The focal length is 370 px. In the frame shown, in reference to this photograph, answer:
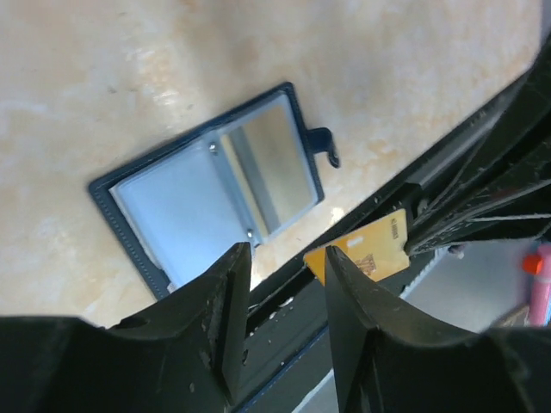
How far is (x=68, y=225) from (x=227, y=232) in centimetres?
9.9

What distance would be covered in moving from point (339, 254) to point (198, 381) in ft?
0.242

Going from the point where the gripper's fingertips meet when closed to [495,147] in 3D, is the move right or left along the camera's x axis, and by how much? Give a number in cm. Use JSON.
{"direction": "right", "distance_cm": 10.6}

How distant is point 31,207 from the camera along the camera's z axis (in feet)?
0.641

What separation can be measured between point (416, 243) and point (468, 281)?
437 millimetres

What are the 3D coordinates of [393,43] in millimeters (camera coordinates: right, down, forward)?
(108, -149, 335)

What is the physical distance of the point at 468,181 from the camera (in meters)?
0.189

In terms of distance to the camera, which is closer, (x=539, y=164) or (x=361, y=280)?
(x=361, y=280)

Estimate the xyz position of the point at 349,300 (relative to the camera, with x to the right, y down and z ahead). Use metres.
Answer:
(0.018, 0.022, 0.087)

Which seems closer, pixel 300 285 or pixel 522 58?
pixel 300 285

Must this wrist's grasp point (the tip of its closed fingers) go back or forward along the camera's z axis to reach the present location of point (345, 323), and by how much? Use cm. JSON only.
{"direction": "back", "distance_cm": 6.1}

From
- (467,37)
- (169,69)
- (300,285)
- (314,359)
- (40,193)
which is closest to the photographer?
(40,193)

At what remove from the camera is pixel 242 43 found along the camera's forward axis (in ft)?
0.803

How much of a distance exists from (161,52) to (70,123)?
6.5 cm

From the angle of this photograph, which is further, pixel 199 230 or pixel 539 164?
pixel 199 230

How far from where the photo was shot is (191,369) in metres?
0.061

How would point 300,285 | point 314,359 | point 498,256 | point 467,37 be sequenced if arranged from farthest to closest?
point 498,256, point 467,37, point 314,359, point 300,285

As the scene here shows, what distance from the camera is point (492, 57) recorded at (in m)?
0.452

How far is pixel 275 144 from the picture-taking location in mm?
269

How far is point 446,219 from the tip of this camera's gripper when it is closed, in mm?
99

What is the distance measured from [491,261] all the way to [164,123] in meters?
0.585

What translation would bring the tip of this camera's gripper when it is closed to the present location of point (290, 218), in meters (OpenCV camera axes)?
(0.008, -0.009, 0.147)

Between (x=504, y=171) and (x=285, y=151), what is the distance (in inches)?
5.71

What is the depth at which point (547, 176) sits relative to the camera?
0.165 meters

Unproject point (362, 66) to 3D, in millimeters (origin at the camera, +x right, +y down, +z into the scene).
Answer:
(75, -121, 318)

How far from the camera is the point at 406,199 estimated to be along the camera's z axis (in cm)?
41.0

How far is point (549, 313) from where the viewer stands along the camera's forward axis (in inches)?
30.95
